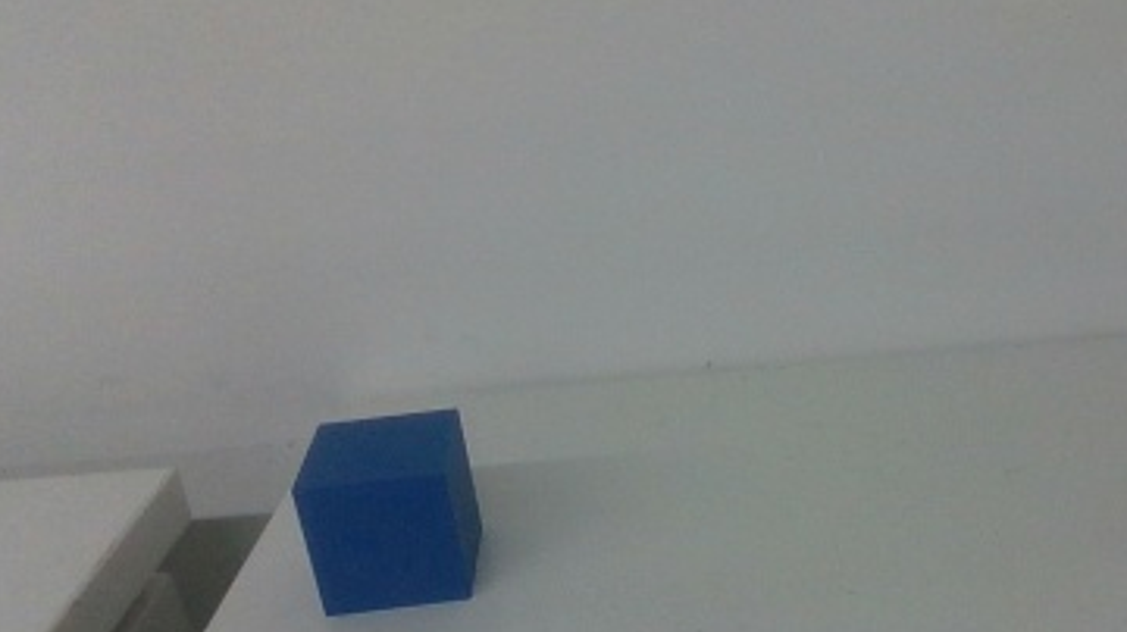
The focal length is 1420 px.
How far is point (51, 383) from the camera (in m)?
0.646
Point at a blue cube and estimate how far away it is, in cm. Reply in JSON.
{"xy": [383, 483], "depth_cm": 46.3}
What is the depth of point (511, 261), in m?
0.619
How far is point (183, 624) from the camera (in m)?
0.557
